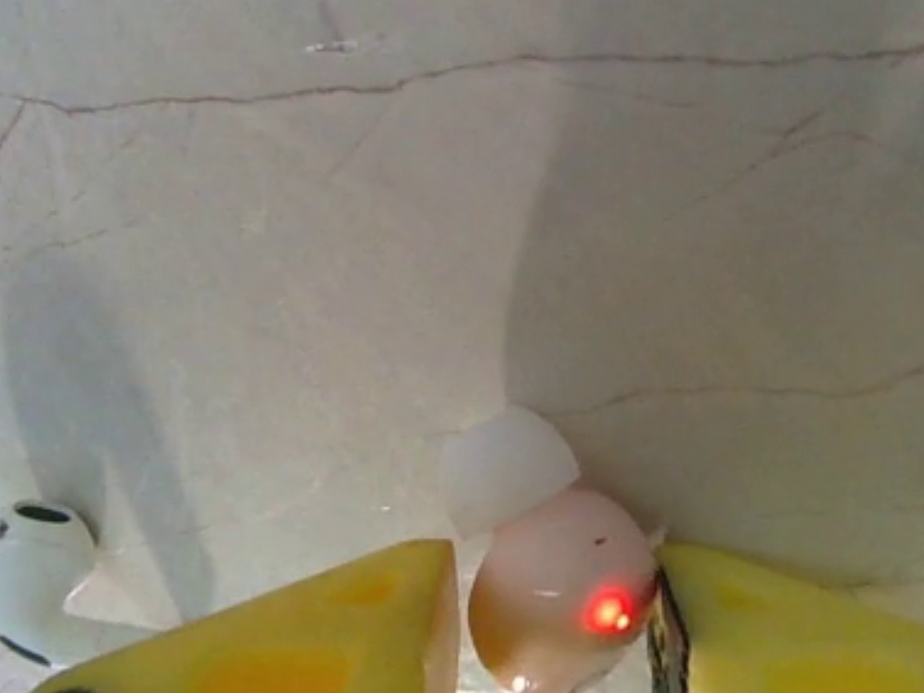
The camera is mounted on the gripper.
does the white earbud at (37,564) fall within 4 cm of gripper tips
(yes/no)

no

